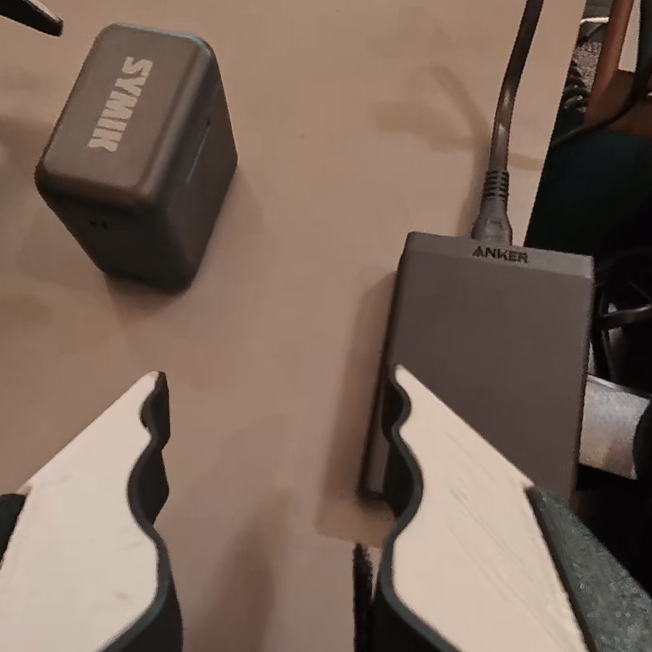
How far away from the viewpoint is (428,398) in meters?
0.12

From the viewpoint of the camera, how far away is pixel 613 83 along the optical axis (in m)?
0.28

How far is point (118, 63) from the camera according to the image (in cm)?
19.6

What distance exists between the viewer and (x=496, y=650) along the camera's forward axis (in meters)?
0.06

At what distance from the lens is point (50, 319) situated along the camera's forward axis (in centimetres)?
22.1

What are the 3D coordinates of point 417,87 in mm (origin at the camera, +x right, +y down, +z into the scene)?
(40, -105, 272)

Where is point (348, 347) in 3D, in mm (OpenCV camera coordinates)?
(8, 12, 216)

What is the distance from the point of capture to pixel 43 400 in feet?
0.67

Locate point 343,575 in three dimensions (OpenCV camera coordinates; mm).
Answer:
(6, 94, 177)

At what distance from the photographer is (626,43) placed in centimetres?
28.1

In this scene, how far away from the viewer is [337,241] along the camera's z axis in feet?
0.78

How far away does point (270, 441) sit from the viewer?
0.20 metres
